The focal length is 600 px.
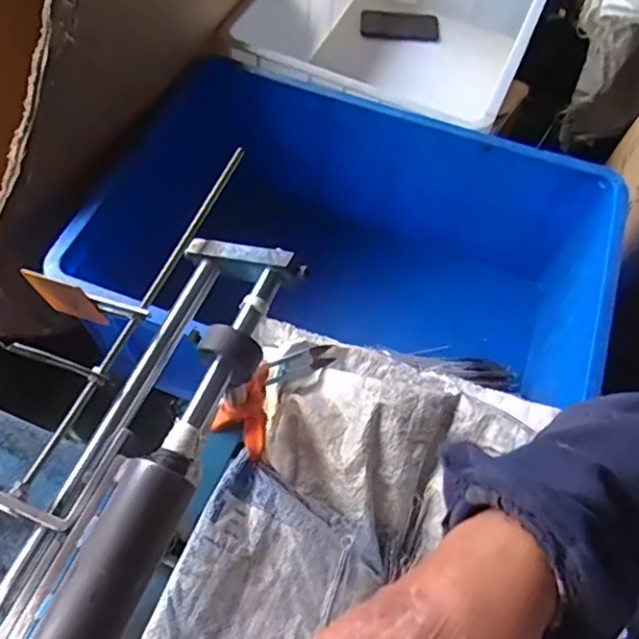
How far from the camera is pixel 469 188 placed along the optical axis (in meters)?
0.871

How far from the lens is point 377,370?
0.584m

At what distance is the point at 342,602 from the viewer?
41.4cm

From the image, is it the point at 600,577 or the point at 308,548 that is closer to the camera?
the point at 600,577

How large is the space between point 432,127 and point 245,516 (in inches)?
22.97

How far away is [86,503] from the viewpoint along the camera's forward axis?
335 mm

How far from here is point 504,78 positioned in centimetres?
121.5

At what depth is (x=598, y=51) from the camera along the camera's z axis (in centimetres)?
110.3

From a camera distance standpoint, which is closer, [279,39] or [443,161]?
[443,161]

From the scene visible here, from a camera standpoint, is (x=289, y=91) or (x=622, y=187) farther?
(x=289, y=91)

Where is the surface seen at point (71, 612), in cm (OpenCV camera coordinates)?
(-12.1, 14.3, 29.3)

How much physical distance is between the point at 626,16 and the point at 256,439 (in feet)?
3.145

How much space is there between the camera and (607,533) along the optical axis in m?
0.218

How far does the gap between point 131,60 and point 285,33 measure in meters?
0.292

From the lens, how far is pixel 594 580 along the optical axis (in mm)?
208

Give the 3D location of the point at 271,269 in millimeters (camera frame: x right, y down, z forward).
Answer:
(-34, -35, 419)

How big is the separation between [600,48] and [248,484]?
105.9 centimetres

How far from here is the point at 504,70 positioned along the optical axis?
1255 mm

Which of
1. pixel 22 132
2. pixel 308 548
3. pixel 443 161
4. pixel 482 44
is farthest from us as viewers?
pixel 482 44

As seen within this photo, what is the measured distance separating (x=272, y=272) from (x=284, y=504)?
0.172 meters

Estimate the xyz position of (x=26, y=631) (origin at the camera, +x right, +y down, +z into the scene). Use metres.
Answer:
(-0.148, 0.158, 0.304)

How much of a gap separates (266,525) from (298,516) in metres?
0.024

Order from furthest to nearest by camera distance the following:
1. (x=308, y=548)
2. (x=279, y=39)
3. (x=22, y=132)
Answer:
(x=279, y=39) → (x=22, y=132) → (x=308, y=548)
